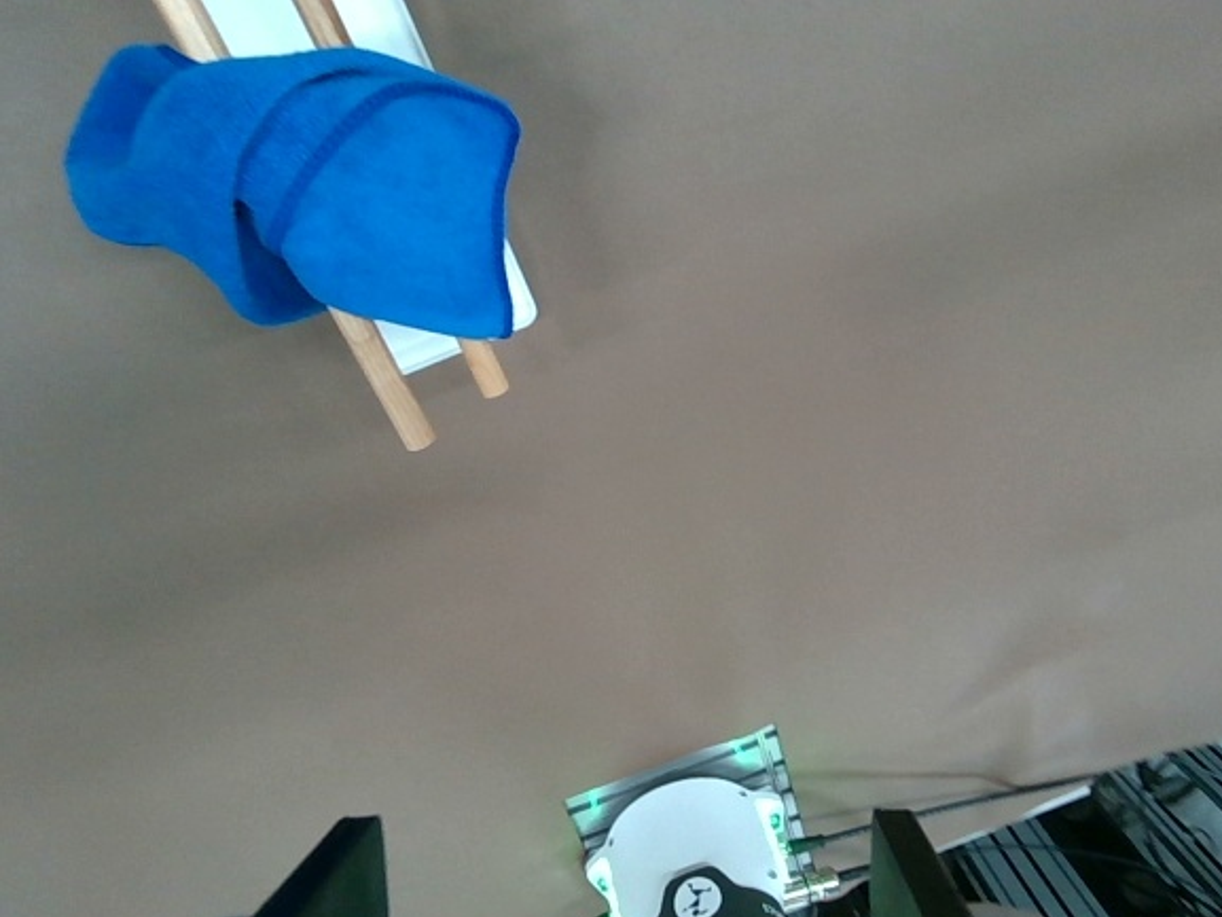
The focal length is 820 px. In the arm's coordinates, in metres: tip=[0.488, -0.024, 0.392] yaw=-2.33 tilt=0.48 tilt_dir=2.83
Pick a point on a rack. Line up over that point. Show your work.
Rack: at (382, 375)
Where the gripper would land: (524, 309)
Error right in the image ≈ -0.071 m
Error up in the image ≈ 0.008 m, ignoring height (the point only appears below the landing spot because of the viewpoint)
Image right, in the arm's axes = (cos(yaw), sin(yaw)) = (cos(-2.33), sin(-2.33)) = (-0.688, -0.725)
Image up, in the arm's axes = (-sin(yaw), cos(yaw)) = (0.725, -0.688)
Move = error right × image right + error up × image up = -0.071 × (-0.688, -0.725) + 0.008 × (0.725, -0.688) = (0.055, 0.046) m
New position = tip + move = (0.488, -0.024) + (0.055, 0.046) = (0.543, 0.022) m
Length of the move = √(0.055² + 0.046²) = 0.072 m
Lined up to begin with (within 0.02 m)? 0.072 ≥ 0.02, so no
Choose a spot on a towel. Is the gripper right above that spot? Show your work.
Towel: at (297, 176)
Where the gripper would land: (524, 309)
Error right in the image ≈ -0.084 m
Error up in the image ≈ 0.096 m
Image right, in the arm's axes = (cos(yaw), sin(yaw)) = (cos(-2.33), sin(-2.33)) = (-0.688, -0.725)
Image up, in the arm's axes = (-sin(yaw), cos(yaw)) = (0.725, -0.688)
Move = error right × image right + error up × image up = -0.084 × (-0.688, -0.725) + 0.096 × (0.725, -0.688) = (0.127, -0.005) m
New position = tip + move = (0.488, -0.024) + (0.127, -0.005) = (0.615, -0.029) m
Length of the move = √(0.127² + (-0.005)²) = 0.127 m
Lined up (within 0.02 m)? 0.127 ≥ 0.02, so no
